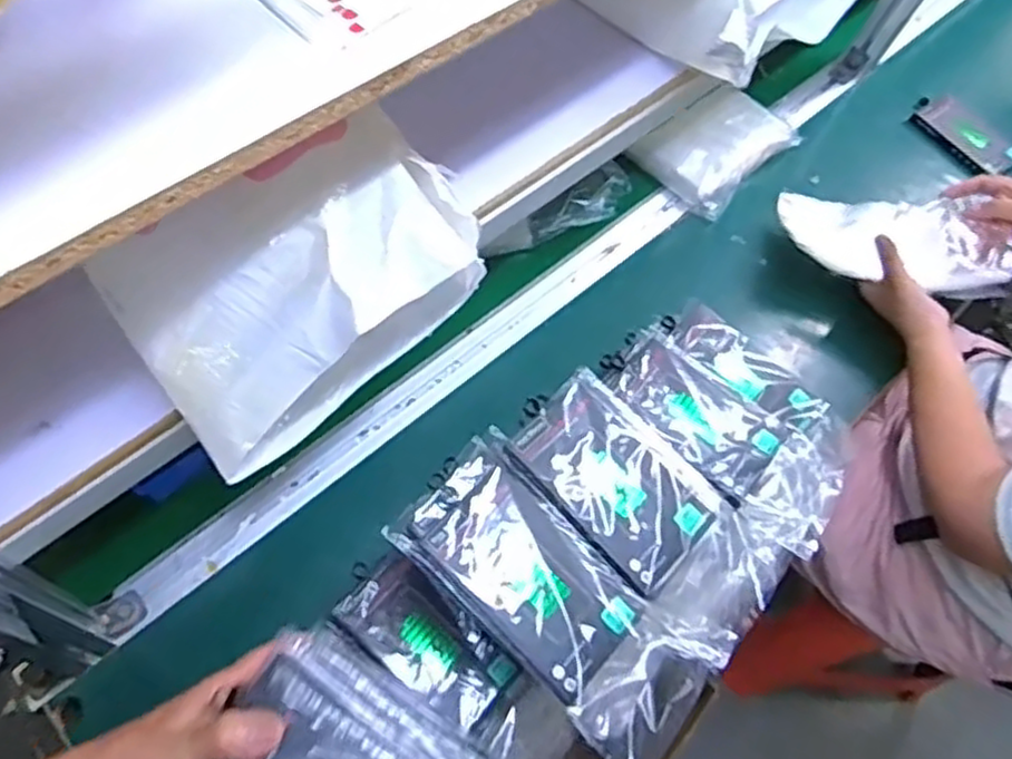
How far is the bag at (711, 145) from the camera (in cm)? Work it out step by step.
Opposite edges: (665, 188), (758, 102)
True size ≈ 16.3 cm
Size in the image = sqrt((758 - 665)^2 + (188 - 102)^2) = 127 px
Focal length ≈ 790 px
Distance = focal length * true size / size in the image = 790 * 16.3 / 127 = 101.4 cm
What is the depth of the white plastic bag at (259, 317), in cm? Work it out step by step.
Opposite edges: (154, 379), (446, 177)
True size ≈ 24.1 cm
Size in the image = sqrt((446 - 154)^2 + (379 - 177)^2) = 355 px
Distance = focal length * true size / size in the image = 790 * 24.1 / 355 = 53.6 cm
